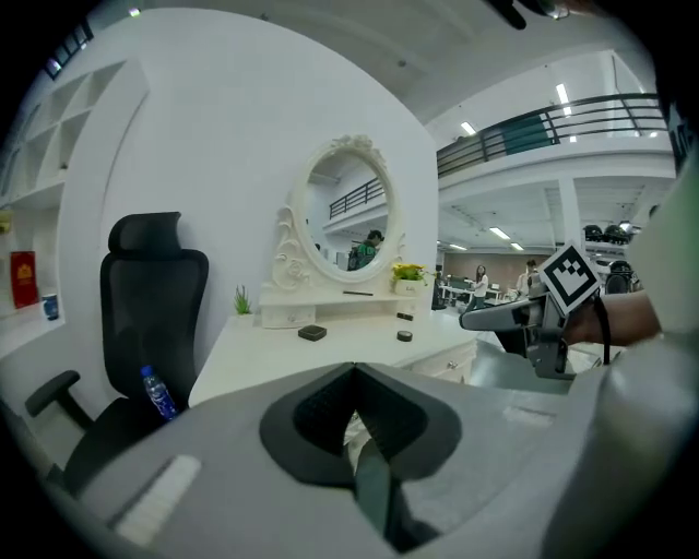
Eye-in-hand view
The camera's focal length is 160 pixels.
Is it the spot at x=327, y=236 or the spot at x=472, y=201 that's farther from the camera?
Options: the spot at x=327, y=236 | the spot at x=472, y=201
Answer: the spot at x=472, y=201
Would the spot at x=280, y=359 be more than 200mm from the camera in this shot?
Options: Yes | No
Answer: Yes
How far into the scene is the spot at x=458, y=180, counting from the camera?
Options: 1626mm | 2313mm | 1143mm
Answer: 2313mm
